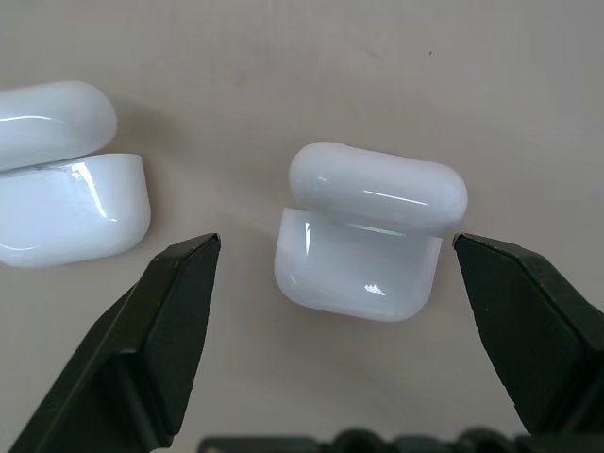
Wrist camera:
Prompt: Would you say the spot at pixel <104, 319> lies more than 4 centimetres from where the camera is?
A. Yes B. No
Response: A

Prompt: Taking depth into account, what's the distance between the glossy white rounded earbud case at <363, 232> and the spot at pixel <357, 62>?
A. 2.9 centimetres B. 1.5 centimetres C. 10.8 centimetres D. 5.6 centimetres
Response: D

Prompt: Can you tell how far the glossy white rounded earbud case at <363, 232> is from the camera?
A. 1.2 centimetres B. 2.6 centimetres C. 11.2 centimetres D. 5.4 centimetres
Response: C

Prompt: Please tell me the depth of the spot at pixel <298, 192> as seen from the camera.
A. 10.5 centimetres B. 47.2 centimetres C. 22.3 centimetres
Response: A

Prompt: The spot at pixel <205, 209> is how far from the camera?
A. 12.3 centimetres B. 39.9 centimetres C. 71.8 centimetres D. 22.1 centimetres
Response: A

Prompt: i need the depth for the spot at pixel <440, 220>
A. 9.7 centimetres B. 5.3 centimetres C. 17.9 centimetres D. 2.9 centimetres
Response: A

